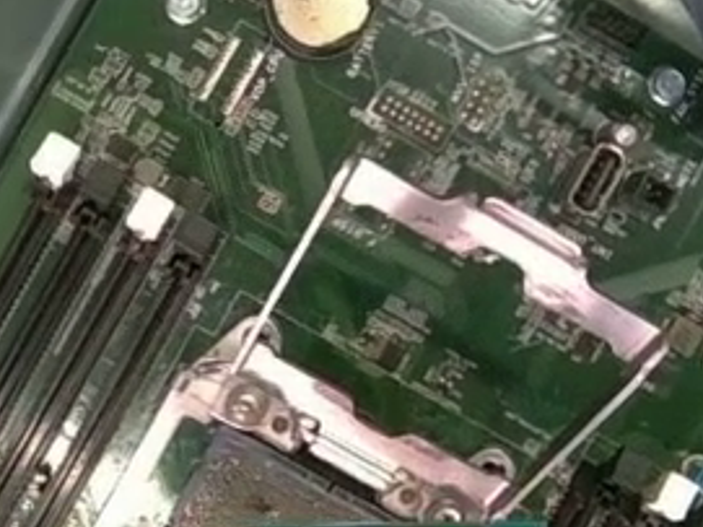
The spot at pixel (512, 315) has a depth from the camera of 21 cm.
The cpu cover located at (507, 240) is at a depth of 21 cm.
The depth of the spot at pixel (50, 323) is 21 cm.
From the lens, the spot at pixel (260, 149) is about 21 cm away.
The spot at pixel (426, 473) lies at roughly 20 cm from the camera.
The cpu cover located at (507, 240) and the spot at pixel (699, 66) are 5 cm apart.
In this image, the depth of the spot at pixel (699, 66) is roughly 22 cm.
